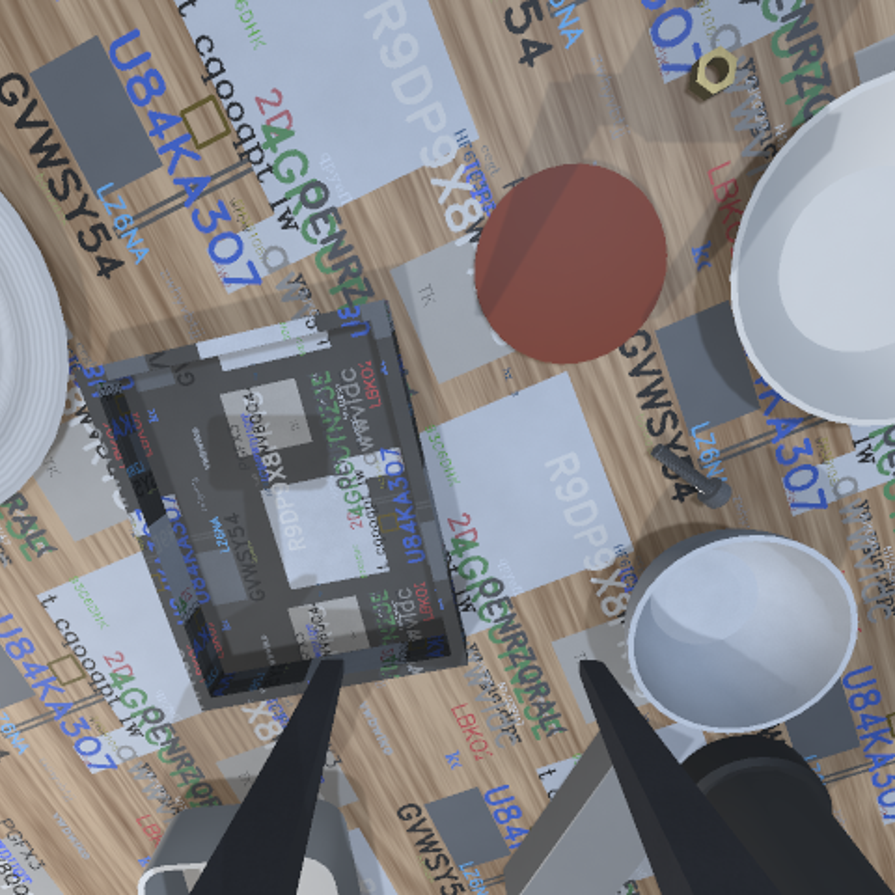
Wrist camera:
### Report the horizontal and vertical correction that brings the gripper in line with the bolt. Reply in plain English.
In the wrist camera view, aligning the jaws with the bolt takes a move of 5.2 inches right and 0.7 inches up.

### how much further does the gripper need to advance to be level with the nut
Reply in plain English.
Ignoring sideways offset, the nut is ahead of the fingertips along the gripper's pointing direction by 5.1 inches.

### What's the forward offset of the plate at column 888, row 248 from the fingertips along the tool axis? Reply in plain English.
Moving straight along its axis, the tool tip reaches the level of the plate at column 888, row 248 after 5.0 inches.

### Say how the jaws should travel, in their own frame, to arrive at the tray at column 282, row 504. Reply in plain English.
I can touch the tray at column 282, row 504 with my fingertips by moving 3.6 inches left, 0.1 inches up and 5.3 inches forward.

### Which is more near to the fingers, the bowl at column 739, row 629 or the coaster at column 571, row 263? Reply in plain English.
From the fingertips, the nearer of the bowl at column 739, row 629 and the coaster is the coaster.

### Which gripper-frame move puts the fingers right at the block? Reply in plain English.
The hand-frame displacement from the fingertips to the block is 3.1 inches right, 7.6 inches down and 4.3 inches forward.

